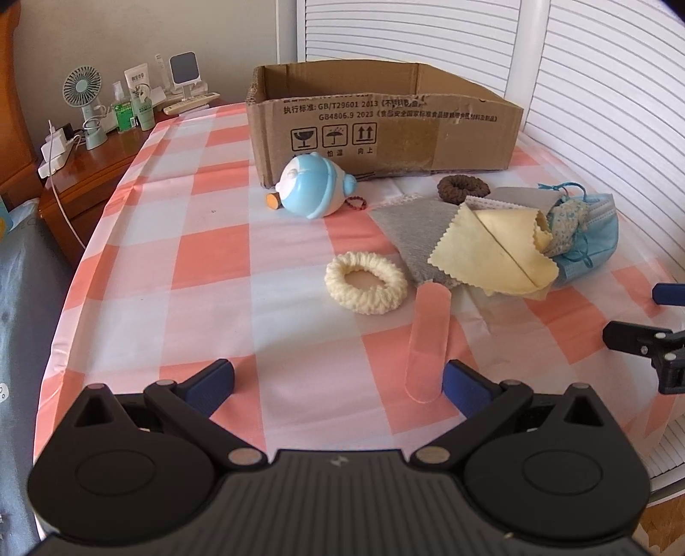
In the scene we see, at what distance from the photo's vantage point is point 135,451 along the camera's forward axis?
5.3 centimetres

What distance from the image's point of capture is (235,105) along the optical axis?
0.44 m

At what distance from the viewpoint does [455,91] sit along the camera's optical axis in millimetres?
343

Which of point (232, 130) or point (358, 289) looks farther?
point (232, 130)

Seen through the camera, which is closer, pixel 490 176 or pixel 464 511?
pixel 464 511

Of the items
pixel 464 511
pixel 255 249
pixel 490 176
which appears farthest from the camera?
pixel 490 176

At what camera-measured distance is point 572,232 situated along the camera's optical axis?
0.579 feet

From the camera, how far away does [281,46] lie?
0.82 metres

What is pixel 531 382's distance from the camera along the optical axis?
0.14m

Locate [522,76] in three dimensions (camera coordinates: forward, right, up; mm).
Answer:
(378, 300, 348)

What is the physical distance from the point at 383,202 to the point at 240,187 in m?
0.13

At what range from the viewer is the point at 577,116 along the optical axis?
1.117 ft

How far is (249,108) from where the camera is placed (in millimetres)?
201

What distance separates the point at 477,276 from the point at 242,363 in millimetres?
137

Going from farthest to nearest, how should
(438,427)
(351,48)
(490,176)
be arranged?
(351,48) → (490,176) → (438,427)

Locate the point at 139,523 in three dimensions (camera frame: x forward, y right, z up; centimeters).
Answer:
(3.5, -3.4, -4.0)

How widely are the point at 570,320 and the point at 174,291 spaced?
0.26 m

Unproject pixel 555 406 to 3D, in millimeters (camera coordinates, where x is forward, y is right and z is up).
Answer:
(70, 60, -33)

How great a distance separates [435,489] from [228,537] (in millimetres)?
38

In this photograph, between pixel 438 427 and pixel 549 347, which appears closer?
pixel 438 427

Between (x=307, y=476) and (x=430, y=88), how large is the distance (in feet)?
1.65

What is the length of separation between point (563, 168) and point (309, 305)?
0.38 m

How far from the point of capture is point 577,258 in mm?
181
